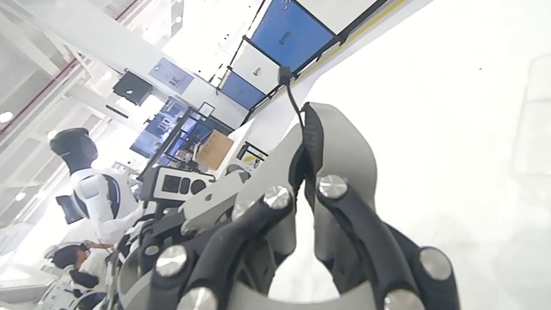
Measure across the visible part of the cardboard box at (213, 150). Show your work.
True size ≈ 22.6 cm
Edge pixels: (204, 165), (223, 134)
Size in the image = √((223 − 204)² + (165 − 134)²) = 36 px
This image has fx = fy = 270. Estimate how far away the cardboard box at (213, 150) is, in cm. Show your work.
Depth = focal length × true size / size in the image = 270 × 22.6 / 36 = 169.5 cm
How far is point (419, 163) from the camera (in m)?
0.277
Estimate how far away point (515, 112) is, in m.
0.222
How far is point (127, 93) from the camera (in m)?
4.217
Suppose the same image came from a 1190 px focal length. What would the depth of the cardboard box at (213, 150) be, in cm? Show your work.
Depth = focal length × true size / size in the image = 1190 × 22.6 / 36 = 747.1 cm
